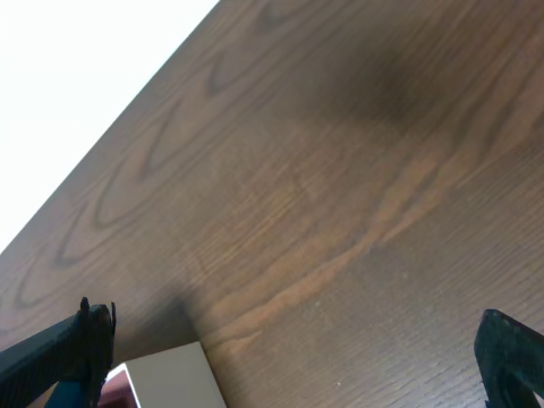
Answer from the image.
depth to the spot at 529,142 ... 10 inches
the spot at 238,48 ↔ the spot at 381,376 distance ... 14 inches
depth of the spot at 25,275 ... 22 inches
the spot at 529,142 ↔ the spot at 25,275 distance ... 26 inches
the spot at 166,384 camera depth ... 13 inches
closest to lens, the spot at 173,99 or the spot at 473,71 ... the spot at 473,71
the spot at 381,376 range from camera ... 11 inches
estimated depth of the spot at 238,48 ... 16 inches
